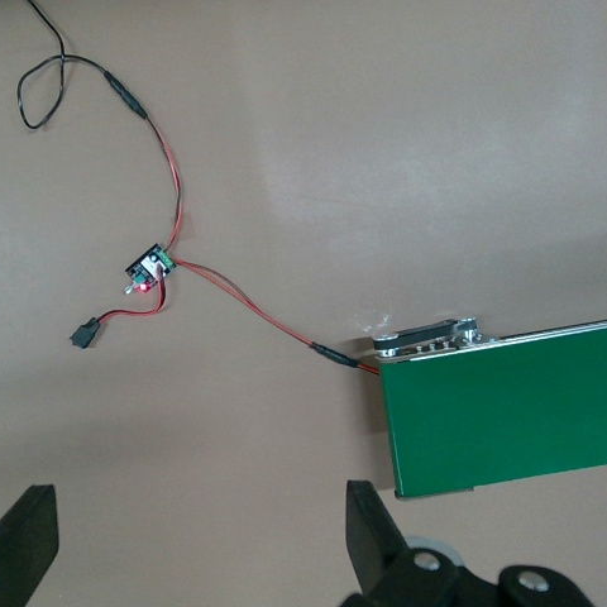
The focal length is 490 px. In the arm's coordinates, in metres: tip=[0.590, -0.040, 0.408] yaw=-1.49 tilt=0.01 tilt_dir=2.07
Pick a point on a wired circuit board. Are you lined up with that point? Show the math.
Wired circuit board: pixel (152, 266)
Spot straight below the gripper: (231, 329)
Error right in the picture ~ -0.089 m
Error up in the picture ~ 0.075 m
Picture right, in the arm's axes = (cos(yaw), sin(yaw)) = (cos(-1.49), sin(-1.49)) = (0.081, -0.997)
Picture up, in the arm's axes = (-sin(yaw), cos(yaw)) = (0.997, 0.081)
Move = error right * picture right + error up * picture up = -0.089 * (0.081, -0.997) + 0.075 * (0.997, 0.081) = (0.068, 0.095) m
New position = tip + move = (0.590, -0.040) + (0.068, 0.095) = (0.658, 0.055) m
Length of the move = sqrt(0.068**2 + 0.095**2) = 0.117 m
Lined up (within 0.02 m)? 0.117 >= 0.02, so no
